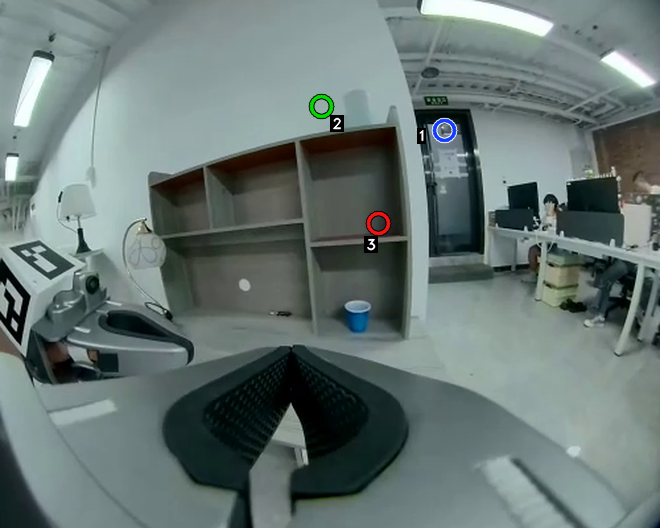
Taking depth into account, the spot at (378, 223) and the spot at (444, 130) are 3462 mm apart.
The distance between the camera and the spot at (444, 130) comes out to 2758 mm.
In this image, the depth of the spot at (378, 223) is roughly 606 mm.
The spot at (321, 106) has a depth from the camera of 543 mm.
